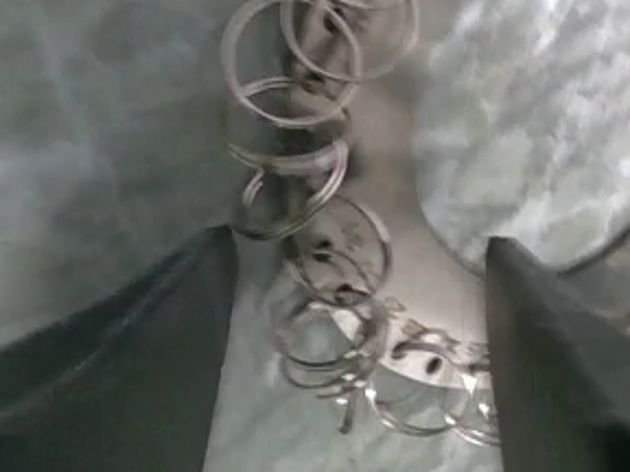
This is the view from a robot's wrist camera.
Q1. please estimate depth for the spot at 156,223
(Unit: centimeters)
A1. 15

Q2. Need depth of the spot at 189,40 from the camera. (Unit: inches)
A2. 6

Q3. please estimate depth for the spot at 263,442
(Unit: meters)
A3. 0.18

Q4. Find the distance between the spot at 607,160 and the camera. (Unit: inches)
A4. 8

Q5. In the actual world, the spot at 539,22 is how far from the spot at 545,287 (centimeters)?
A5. 8

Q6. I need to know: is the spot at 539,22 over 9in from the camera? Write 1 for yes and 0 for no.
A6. 0

